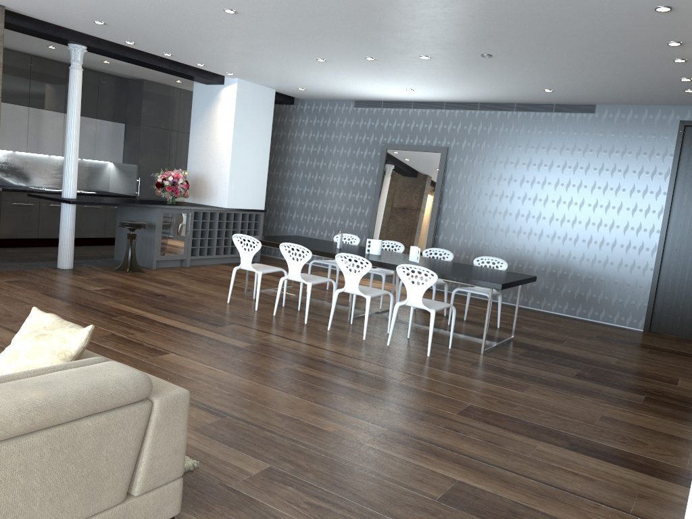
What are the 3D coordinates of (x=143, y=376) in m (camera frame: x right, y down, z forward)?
(-0.76, 0.44, 2.26)

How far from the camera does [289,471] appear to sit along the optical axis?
308 cm

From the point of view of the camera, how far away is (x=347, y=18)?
547cm

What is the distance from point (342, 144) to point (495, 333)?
501 cm

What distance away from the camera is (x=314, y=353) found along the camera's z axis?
527 centimetres

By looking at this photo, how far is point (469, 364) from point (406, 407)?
1.46m

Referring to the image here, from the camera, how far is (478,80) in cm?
760

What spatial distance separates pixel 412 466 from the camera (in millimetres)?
3286

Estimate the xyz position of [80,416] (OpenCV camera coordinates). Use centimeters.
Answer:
(-90, 53, 203)

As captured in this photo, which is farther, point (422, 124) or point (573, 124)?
point (422, 124)

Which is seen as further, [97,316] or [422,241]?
[422,241]

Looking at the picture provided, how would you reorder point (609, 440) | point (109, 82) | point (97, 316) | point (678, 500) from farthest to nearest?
point (109, 82) → point (97, 316) → point (609, 440) → point (678, 500)

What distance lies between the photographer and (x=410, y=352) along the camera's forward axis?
5.67 meters

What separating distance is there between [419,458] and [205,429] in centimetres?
124

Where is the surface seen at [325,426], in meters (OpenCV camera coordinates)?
(-0.13, 1.03, 3.70)

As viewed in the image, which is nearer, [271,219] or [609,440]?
[609,440]

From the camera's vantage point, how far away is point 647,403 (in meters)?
4.91

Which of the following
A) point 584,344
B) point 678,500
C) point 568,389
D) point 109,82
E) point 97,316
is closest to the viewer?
point 678,500

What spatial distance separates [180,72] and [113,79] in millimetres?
2424

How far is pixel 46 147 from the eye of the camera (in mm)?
9800

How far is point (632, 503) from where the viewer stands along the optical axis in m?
3.14

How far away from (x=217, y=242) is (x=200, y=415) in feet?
21.3

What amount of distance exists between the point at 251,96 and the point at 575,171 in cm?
516
